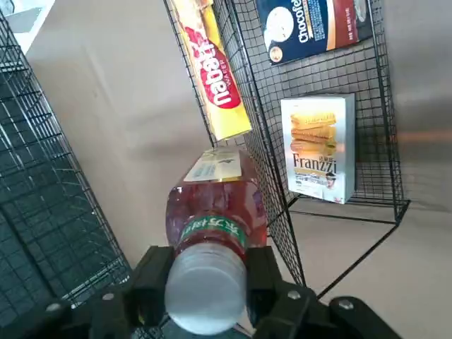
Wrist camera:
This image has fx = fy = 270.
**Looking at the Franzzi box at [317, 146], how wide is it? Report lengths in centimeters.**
It's about 10.4cm across.

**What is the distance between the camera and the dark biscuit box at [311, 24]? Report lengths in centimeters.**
Roughly 32.4cm.

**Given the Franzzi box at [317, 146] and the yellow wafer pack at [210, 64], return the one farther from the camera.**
The Franzzi box, it's more distant.

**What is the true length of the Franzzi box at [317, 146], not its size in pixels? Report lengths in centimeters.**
Maybe 16.0cm.

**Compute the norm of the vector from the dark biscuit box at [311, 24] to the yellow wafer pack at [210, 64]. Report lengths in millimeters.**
Roughly 161mm in a straight line.

